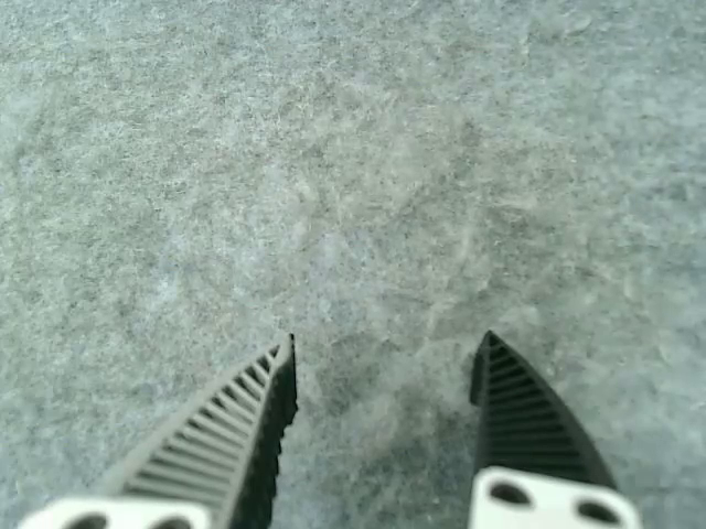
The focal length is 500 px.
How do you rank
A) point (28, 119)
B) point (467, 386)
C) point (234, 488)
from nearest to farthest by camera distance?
point (234, 488) → point (467, 386) → point (28, 119)

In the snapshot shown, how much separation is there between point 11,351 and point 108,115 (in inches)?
4.02

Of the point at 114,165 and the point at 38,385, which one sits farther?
the point at 114,165

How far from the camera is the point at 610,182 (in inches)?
6.94

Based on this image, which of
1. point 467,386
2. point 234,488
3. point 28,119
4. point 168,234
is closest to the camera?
point 234,488

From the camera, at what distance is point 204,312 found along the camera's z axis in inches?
6.58

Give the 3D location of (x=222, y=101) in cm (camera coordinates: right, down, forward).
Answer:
(-5.5, -6.9, 20.9)

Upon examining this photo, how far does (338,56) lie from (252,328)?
12.6cm

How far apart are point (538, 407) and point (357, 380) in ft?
0.21

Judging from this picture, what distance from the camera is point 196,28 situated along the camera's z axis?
9.06 inches

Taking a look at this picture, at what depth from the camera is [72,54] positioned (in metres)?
0.23

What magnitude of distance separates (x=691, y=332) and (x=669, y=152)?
0.07 m

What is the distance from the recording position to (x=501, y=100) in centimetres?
19.6

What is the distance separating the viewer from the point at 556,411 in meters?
0.10

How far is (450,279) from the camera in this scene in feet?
0.54

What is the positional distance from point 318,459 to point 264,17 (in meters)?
0.19

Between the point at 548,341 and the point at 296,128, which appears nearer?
the point at 548,341

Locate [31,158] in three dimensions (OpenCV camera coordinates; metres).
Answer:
(-0.130, -0.044, 0.202)

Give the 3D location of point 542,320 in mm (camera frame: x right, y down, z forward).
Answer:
(60, 17, 158)

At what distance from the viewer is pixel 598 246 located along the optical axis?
0.17 metres

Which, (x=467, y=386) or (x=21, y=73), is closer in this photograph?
(x=467, y=386)

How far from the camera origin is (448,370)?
6.02 inches
